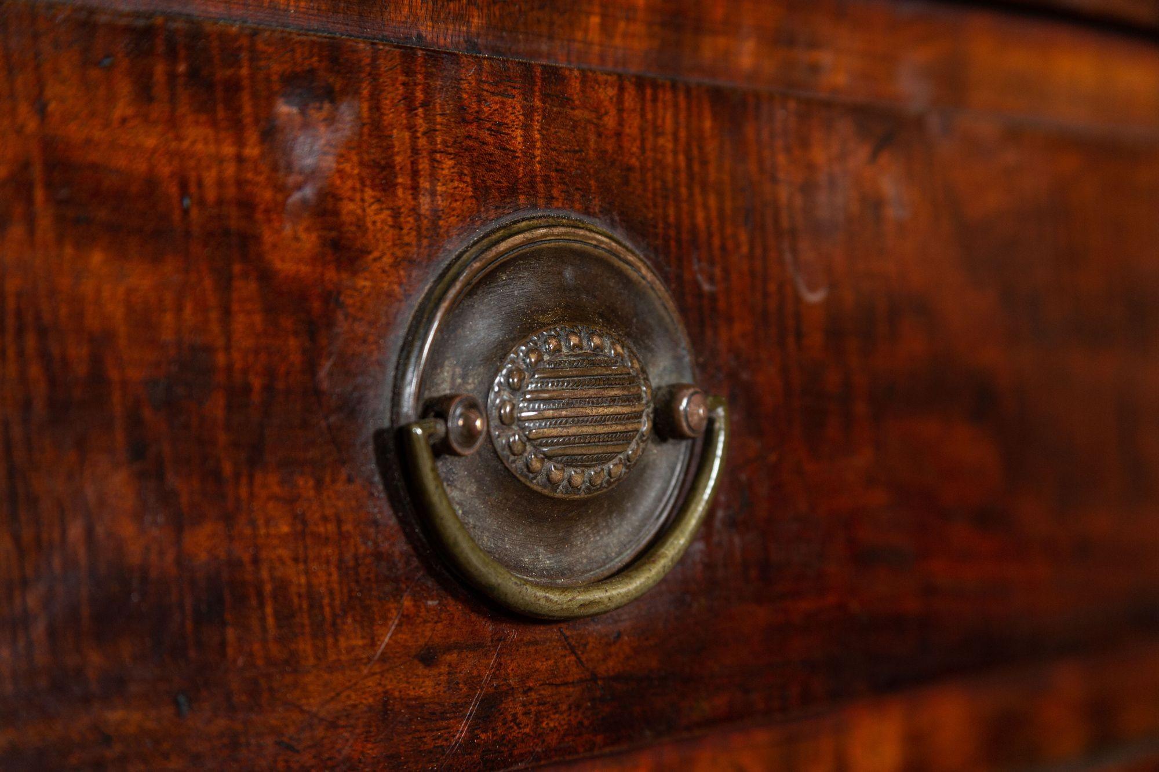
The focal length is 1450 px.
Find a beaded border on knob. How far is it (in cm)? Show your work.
Position in the image: (570, 410)
Edge pixels: (558, 496), (582, 325)
Span in pixels = sqrt((582 - 558)^2 + (496 - 325)^2) = 173 px
Real span ≈ 2.7 cm
Distance from the camera = focal length * real span / span in pixels = 1450 * 2.7 / 173 = 22.6 cm
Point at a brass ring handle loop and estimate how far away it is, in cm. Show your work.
Position in the image: (551, 593)
Edge pixels: (431, 533), (698, 529)
Span in pixels = sqrt((698 - 431)^2 + (533 - 529)^2) = 267 px
Real span ≈ 4.0 cm
Distance from the camera = focal length * real span / span in pixels = 1450 * 4.0 / 267 = 21.7 cm
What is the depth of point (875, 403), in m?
0.28
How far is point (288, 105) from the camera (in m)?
0.21
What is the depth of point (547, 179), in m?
0.23
